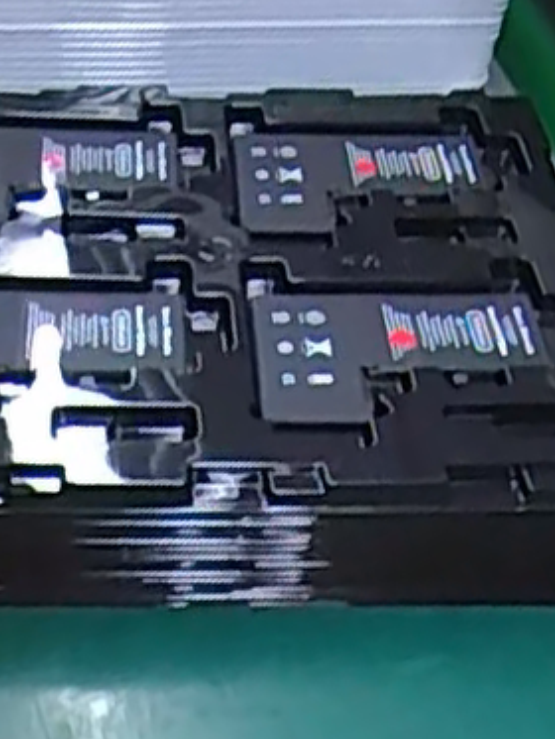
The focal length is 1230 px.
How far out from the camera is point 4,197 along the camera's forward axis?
0.476m

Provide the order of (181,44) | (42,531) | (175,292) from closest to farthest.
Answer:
(42,531), (175,292), (181,44)

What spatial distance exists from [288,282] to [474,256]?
0.075 m

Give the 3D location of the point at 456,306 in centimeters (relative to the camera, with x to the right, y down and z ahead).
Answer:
(6.5, -2.3, 46.0)

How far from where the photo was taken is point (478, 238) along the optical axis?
485 mm

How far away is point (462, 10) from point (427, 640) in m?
0.332

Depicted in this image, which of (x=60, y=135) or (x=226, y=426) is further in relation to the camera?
(x=60, y=135)

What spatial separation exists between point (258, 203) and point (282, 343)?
0.082 metres

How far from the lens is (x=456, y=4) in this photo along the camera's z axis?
618mm

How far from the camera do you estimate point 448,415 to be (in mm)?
420

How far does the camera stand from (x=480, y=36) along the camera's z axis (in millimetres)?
634

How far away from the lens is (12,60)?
0.591 meters

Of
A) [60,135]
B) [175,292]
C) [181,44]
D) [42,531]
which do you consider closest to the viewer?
[42,531]

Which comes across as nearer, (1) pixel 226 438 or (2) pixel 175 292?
(1) pixel 226 438

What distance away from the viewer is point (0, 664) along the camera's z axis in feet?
1.348

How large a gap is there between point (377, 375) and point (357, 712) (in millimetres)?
112

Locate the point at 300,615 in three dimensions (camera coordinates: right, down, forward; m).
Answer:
(0.008, 0.085, 0.437)

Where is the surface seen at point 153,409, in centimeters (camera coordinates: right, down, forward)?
(-4.1, 1.3, 41.0)

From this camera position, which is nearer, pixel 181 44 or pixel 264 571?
pixel 264 571

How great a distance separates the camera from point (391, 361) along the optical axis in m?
0.437

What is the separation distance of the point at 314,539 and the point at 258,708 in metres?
0.060

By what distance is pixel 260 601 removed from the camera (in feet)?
1.421

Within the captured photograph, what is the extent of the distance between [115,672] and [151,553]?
0.042m
